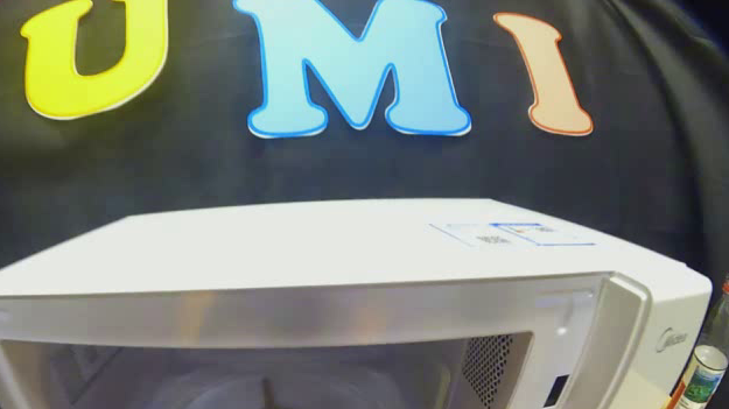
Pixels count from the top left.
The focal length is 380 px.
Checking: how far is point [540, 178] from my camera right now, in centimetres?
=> around 61.7 centimetres
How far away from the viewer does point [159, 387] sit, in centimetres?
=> around 29.0 centimetres
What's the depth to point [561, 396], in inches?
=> around 6.2 inches
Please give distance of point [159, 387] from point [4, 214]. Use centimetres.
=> around 48.9 centimetres
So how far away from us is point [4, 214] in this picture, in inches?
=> around 17.5 inches
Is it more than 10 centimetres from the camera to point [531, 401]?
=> yes
